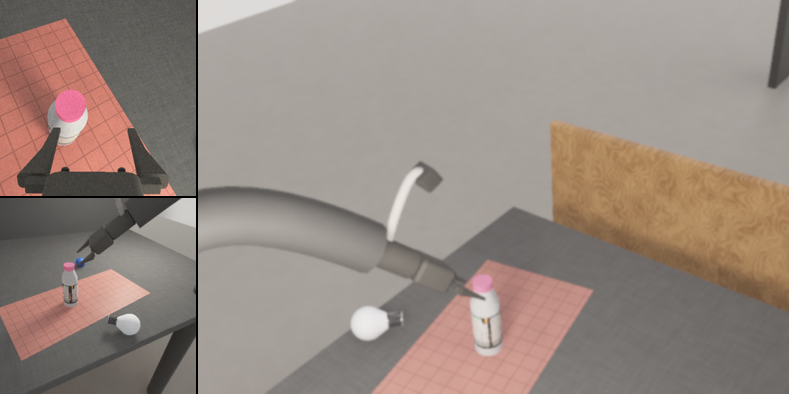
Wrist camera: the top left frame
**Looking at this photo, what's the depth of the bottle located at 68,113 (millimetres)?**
~195 mm

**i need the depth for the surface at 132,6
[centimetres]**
~44.2 cm

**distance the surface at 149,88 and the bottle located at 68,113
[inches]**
~8.9 in

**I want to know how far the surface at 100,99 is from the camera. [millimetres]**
~355 mm

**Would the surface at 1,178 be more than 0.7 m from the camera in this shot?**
no

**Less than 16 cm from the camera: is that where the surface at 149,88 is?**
no

